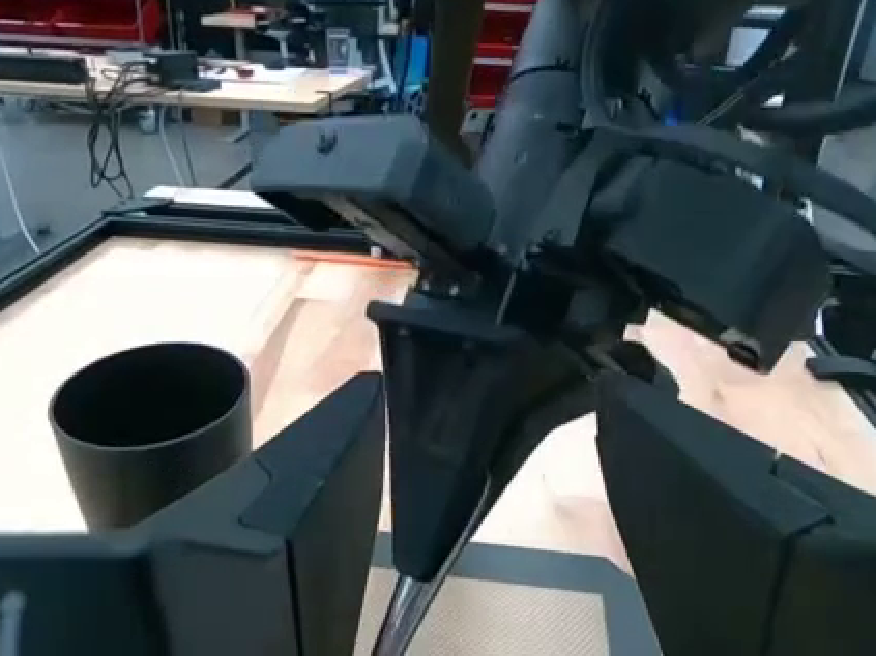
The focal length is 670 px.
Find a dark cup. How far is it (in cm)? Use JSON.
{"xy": [150, 410], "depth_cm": 30.7}
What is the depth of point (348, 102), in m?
2.304
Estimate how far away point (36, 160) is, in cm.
374.6
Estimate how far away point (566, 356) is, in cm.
19.7
